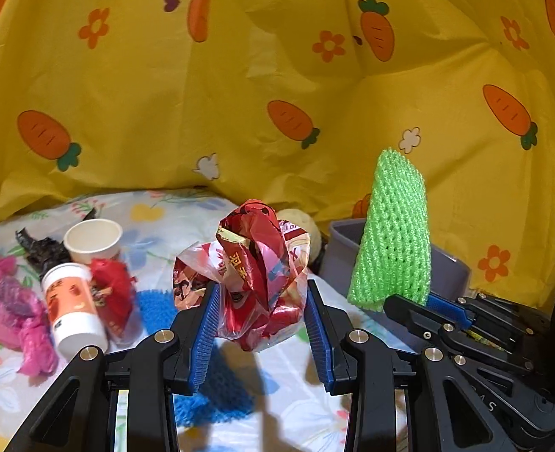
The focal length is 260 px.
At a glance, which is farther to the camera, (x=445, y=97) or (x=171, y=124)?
(x=445, y=97)

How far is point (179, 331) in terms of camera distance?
80 mm

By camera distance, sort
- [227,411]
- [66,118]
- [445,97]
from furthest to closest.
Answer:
[445,97], [66,118], [227,411]

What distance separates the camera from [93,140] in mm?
377

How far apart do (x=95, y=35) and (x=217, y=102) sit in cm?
28.6

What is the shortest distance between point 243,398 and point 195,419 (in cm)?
4.9

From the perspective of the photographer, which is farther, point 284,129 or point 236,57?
point 284,129

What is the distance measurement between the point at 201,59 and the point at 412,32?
458 mm

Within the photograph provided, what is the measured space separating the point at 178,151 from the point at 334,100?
42.3 cm

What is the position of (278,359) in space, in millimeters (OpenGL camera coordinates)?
(3, -140, -246)

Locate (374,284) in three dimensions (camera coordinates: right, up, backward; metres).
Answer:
(0.062, -0.037, -0.152)

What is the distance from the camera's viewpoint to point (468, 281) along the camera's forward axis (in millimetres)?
326

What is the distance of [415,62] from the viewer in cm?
46.2

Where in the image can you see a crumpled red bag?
(252, 277)

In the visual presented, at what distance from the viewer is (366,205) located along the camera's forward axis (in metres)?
0.631

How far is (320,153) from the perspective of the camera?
2.245 ft

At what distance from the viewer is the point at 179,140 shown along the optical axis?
414 millimetres

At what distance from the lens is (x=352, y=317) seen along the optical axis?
320 mm
